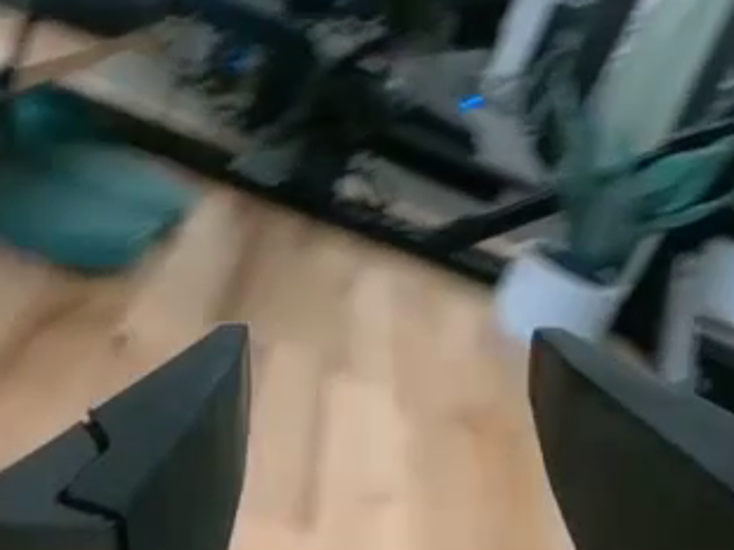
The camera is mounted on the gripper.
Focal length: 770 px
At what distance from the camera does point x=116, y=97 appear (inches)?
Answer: 30.5 inches.
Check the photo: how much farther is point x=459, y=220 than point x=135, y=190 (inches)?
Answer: 9.4 inches.
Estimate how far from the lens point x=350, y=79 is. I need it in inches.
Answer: 27.8 inches.
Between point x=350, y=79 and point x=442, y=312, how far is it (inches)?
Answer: 9.1 inches.
